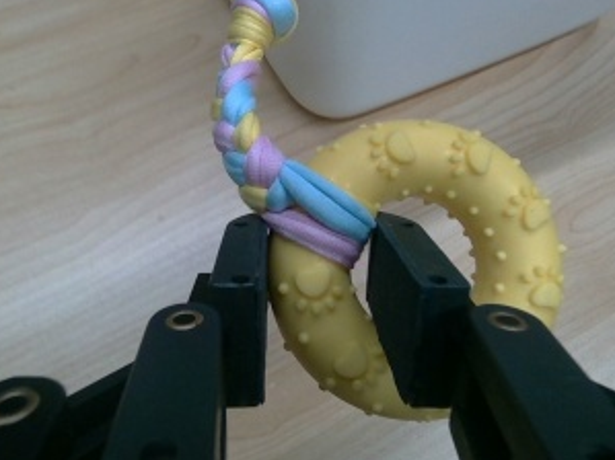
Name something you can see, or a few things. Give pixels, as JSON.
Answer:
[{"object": "yellow rubber ring", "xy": [352, 354]}]

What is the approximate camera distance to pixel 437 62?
25.4cm

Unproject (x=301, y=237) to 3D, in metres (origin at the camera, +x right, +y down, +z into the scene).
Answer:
(-0.001, 0.001, 0.084)

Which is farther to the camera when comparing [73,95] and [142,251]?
[73,95]

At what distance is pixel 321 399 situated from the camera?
0.688ft

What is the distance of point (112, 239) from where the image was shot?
229 mm

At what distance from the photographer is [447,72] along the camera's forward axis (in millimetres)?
269

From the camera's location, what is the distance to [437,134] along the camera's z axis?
8.7 cm

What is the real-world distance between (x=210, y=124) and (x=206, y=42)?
0.216 feet

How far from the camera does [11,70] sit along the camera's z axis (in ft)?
0.867

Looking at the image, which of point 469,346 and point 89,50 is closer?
point 469,346

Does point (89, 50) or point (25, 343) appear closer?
point (25, 343)

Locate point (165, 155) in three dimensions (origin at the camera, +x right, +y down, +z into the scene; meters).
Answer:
(-0.082, -0.043, 0.252)

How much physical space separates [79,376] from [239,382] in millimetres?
165

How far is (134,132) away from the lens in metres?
0.256

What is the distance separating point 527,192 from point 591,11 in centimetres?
28.2

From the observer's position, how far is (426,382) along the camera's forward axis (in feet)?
0.245

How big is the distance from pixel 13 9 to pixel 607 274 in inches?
15.76
